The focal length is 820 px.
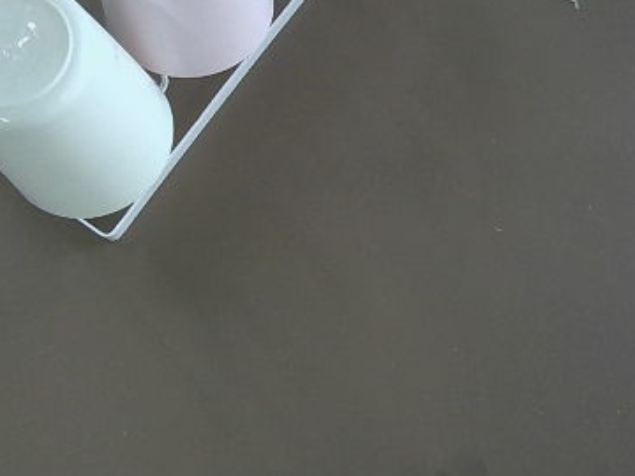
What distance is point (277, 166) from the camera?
44.2 cm

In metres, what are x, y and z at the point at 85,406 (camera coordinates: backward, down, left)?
(-0.423, 0.085, 0.118)

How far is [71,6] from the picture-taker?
287 mm

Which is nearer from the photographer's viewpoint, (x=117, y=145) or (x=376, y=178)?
(x=117, y=145)

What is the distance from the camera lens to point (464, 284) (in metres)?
0.434

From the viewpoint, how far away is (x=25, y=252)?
0.434m

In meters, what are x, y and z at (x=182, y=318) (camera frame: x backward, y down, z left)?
(-0.430, 0.042, 0.070)

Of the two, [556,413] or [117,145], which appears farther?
[556,413]

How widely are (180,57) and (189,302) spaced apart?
0.141m

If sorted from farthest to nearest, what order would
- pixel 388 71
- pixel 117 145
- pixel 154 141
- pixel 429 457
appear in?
pixel 388 71 → pixel 429 457 → pixel 154 141 → pixel 117 145

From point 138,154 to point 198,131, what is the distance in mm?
113

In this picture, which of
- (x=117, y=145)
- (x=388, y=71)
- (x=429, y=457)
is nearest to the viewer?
(x=117, y=145)

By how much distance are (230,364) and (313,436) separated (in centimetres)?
5.6

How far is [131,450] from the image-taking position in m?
0.420

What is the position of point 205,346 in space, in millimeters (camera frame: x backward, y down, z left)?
(-428, 56, 58)

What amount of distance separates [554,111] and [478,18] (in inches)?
2.66

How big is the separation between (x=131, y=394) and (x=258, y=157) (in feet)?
0.457

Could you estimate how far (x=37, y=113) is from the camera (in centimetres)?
28.1

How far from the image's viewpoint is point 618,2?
0.458 metres

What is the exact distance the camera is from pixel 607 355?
430 mm

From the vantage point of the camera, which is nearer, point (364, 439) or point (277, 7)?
point (364, 439)

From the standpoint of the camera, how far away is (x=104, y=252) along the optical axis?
1.425ft

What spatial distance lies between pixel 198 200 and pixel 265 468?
14.3 cm
